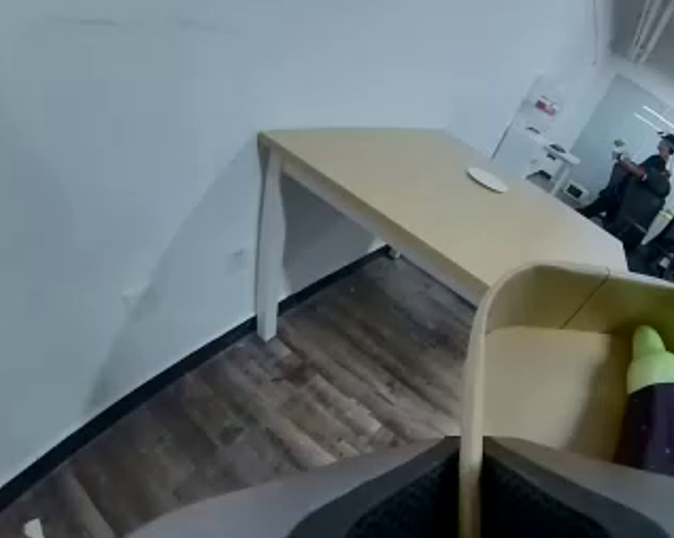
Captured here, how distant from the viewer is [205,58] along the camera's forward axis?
1.832 feet

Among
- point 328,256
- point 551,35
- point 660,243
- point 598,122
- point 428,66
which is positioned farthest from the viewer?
point 598,122

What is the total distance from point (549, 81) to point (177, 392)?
8.966 ft

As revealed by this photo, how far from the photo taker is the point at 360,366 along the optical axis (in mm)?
1209

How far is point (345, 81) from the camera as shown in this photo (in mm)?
839

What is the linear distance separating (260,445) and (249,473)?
3.50 inches

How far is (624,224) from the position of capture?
175.1 cm

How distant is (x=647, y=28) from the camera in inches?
80.15

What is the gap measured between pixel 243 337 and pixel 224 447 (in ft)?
1.304

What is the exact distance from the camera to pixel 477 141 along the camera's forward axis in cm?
182.0

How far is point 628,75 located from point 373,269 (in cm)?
525.2

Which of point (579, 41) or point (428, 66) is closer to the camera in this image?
point (428, 66)

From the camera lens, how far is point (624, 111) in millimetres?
3356

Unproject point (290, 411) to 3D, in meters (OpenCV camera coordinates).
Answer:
(-0.169, 0.455, 1.036)

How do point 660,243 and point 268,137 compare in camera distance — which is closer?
point 268,137

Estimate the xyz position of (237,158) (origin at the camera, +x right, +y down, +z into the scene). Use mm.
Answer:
(-240, -252, 768)

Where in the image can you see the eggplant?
[660, 409]

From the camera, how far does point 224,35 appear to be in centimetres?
55.0
